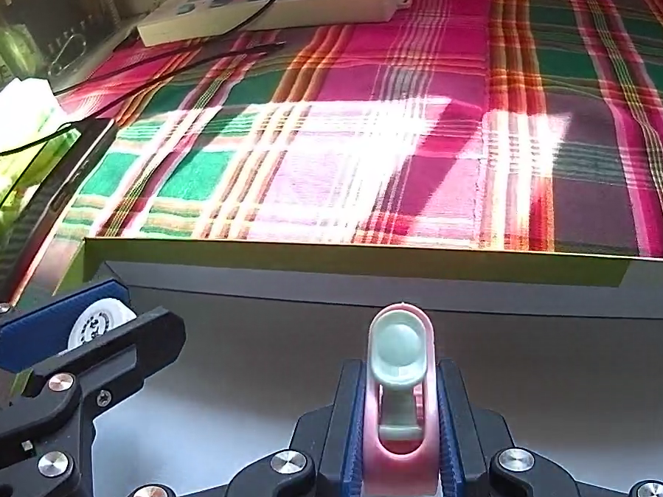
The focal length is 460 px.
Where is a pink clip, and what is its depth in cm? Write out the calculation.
Location: (400, 446)
Endpoints: (365, 400), (436, 400)
Apparent size = 436 - 365 = 71 px
Real size ≈ 1.7 cm
Distance = focal length * real size / apparent size = 460 * 1.7 / 71 = 11.0 cm
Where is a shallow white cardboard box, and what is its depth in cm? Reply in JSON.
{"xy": [629, 379], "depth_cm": 13.4}
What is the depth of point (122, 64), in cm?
35.3
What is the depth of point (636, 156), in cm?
19.7
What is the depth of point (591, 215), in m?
0.18
